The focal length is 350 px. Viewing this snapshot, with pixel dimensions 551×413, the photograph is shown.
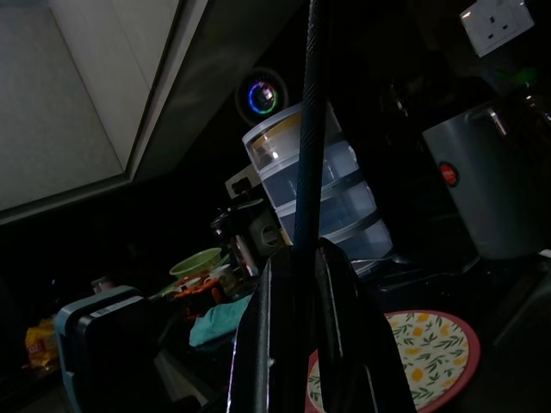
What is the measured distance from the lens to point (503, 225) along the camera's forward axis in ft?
1.659

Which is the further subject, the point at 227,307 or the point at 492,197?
the point at 227,307

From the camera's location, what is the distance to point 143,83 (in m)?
0.891

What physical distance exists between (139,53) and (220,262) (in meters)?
0.969

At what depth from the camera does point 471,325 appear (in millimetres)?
418

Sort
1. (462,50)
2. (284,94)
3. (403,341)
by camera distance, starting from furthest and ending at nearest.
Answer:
(284,94) → (462,50) → (403,341)

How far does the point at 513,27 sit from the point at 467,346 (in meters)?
0.470

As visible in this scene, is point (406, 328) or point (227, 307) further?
point (227, 307)

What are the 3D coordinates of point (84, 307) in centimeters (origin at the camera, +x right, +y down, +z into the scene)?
(-11.9, 6.9, 21.5)

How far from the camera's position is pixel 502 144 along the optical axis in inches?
19.32

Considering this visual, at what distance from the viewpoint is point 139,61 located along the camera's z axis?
2.804 ft

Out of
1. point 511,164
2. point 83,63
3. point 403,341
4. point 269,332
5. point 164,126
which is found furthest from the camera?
point 83,63

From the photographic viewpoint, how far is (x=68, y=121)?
4.618 feet

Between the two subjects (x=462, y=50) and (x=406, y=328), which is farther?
(x=462, y=50)

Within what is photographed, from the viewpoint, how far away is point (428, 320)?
426 mm

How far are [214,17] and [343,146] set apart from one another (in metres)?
0.358

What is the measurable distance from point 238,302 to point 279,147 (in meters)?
0.399

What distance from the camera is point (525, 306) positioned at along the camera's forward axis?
0.446m

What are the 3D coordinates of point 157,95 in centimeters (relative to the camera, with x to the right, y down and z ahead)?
(-29.8, -26.5, 87.9)

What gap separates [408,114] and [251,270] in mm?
574

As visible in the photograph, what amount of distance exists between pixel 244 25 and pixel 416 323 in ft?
2.038

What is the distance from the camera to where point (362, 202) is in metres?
0.748

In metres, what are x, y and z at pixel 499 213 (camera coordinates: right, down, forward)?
(0.334, 0.023, 0.504)
